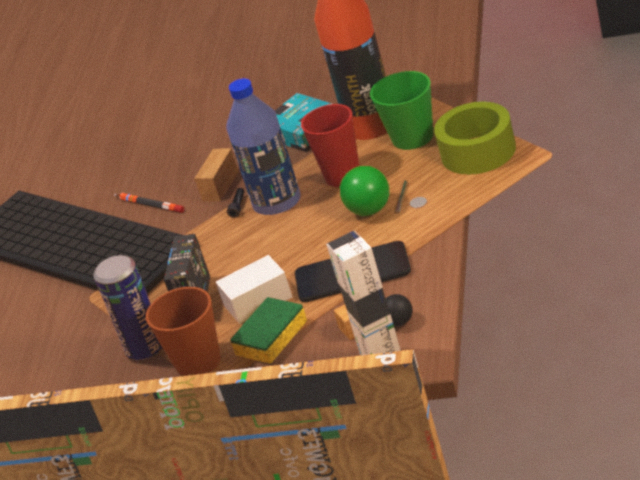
the keyboard at (78, 240) or the cup at (186, 329) in front = cup
the block at (253, 287) distance from viewpoint (feet) = 7.3
the bolt at (235, 204) distance to camera (feet) = 8.0
